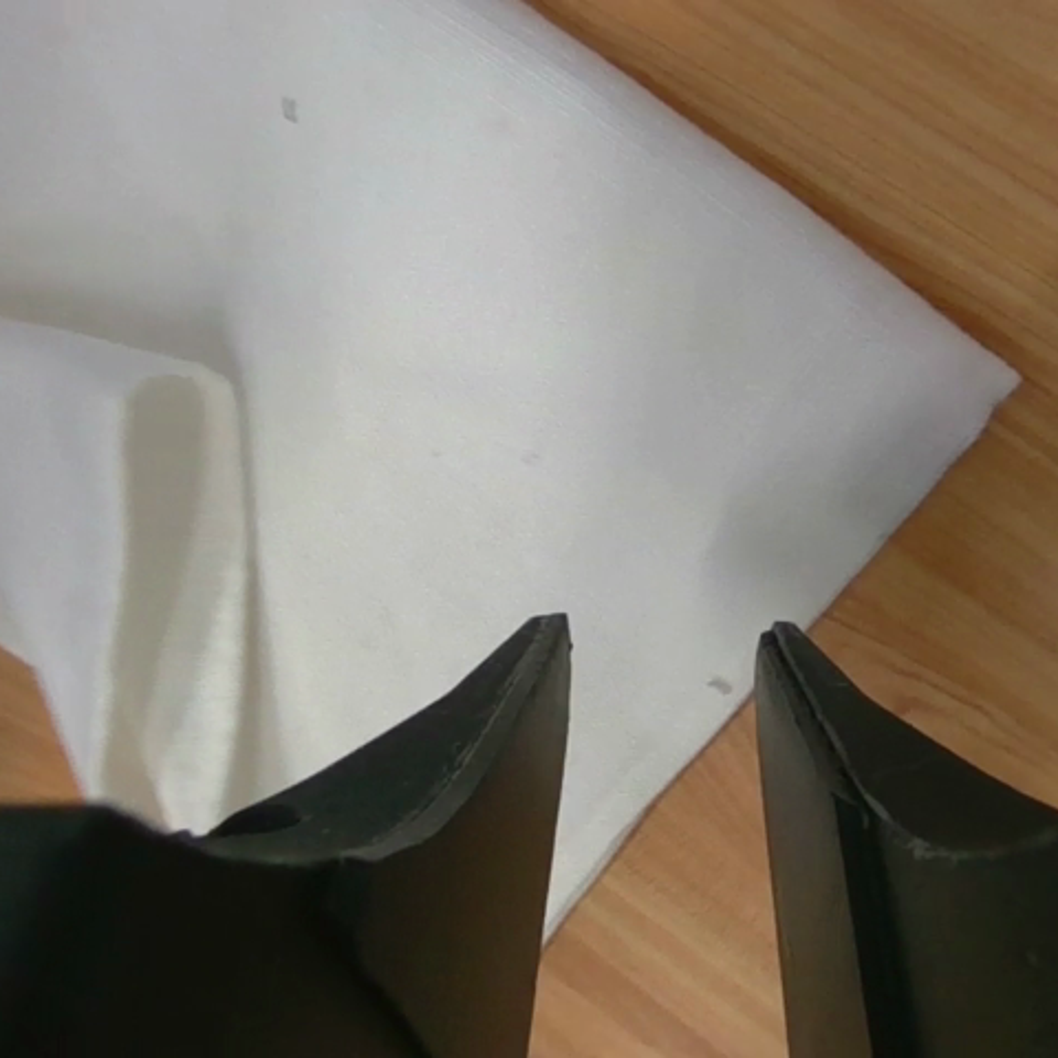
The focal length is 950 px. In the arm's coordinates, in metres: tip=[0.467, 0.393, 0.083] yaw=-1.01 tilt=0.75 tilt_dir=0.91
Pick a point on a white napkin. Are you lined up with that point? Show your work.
White napkin: at (382, 362)
Where the gripper would land if it went straight down: (740, 558)
Offset right in the picture ≈ -0.084 m
Offset up in the picture ≈ 0.041 m
Picture right, in the arm's axes = (cos(yaw), sin(yaw)) = (cos(-1.01), sin(-1.01)) = (0.532, -0.847)
Picture up, in the arm's axes = (-sin(yaw), cos(yaw)) = (0.847, 0.532)
Move = offset right × picture right + offset up × picture up = -0.084 × (0.532, -0.847) + 0.041 × (0.847, 0.532) = (-0.010, 0.093) m
Target = tip + move = (0.467, 0.393) + (-0.010, 0.093) = (0.457, 0.486) m
Distance to move = √((-0.010)² + 0.093²) = 0.094 m
Lined up (within 0.02 m)? 0.094 ≥ 0.02, so no
